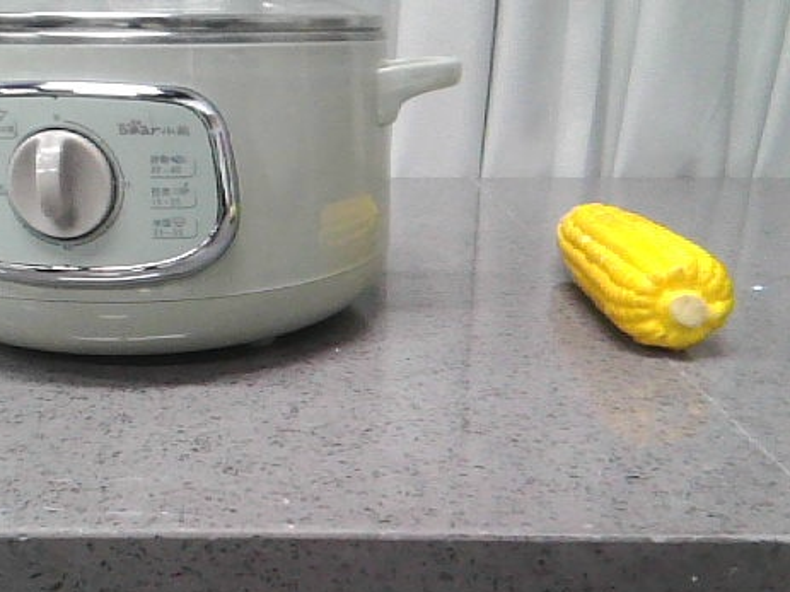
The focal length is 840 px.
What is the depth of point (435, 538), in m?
0.252
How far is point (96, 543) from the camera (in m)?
0.254
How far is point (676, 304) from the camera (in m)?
0.364
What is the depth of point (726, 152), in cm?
84.3
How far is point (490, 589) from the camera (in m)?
0.258
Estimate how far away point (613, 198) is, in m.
0.851
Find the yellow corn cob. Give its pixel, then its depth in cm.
(652, 284), 36.6 cm
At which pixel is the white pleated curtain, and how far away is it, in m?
(543, 89), 0.813 m
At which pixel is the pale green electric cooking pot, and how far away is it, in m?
(53, 197), 0.297 m
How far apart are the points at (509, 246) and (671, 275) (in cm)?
50.5
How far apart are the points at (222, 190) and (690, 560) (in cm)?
20.7
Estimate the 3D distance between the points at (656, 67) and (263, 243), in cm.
62.0
